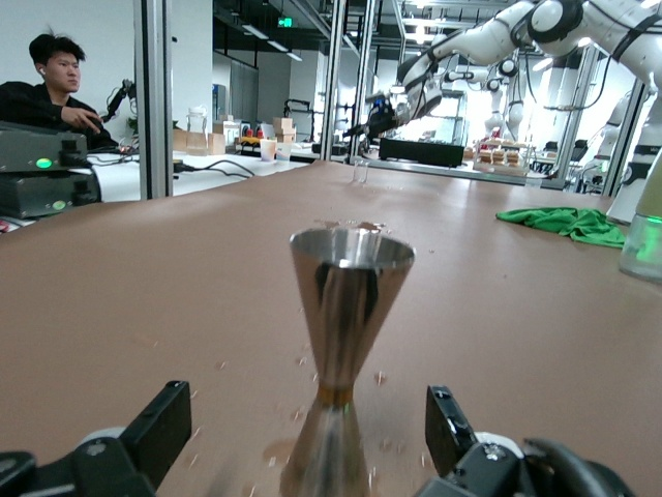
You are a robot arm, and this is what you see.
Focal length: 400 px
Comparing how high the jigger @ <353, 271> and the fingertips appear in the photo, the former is higher.
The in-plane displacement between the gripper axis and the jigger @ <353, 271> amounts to 2cm to the right and 6cm up.
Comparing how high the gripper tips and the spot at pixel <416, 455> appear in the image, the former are higher.
